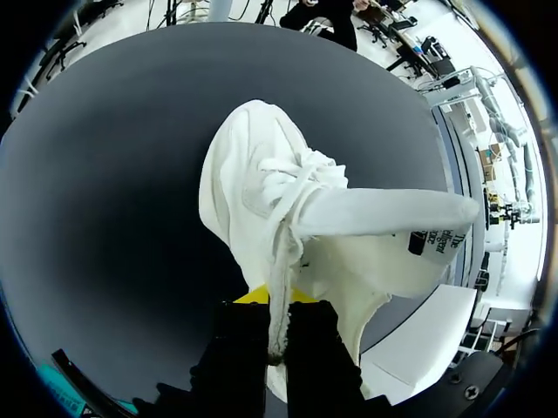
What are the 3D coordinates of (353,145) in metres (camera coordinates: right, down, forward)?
(0.120, -0.107, 0.258)

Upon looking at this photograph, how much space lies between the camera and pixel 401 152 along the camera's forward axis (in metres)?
0.311

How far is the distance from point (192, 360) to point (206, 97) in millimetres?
332

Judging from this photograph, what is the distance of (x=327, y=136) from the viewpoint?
241mm

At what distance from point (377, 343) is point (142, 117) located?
534 mm

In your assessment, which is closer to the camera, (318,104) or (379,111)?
(318,104)

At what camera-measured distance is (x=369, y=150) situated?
0.270 metres

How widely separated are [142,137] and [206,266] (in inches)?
6.58

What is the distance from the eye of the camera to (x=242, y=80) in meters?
0.204

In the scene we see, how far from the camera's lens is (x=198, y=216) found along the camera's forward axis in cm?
17.8

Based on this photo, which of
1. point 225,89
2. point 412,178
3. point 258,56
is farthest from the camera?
point 412,178

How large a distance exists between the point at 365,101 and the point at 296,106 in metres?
0.179

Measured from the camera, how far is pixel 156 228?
16.2cm

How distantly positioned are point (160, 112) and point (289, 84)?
0.612 feet

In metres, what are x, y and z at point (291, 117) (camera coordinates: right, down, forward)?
(0.020, -0.130, 0.223)

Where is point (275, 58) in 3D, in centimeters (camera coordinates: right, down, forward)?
(-0.3, -25.7, 22.5)

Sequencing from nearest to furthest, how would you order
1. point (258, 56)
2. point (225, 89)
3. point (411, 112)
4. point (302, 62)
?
point (225, 89)
point (258, 56)
point (302, 62)
point (411, 112)

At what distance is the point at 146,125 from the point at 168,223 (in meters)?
0.123

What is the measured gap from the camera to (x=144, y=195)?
0.159 meters

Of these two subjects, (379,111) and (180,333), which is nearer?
(180,333)

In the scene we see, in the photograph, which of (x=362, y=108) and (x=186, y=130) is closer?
(x=186, y=130)

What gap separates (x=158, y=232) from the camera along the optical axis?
162 millimetres

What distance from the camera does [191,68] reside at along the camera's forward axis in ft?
0.588
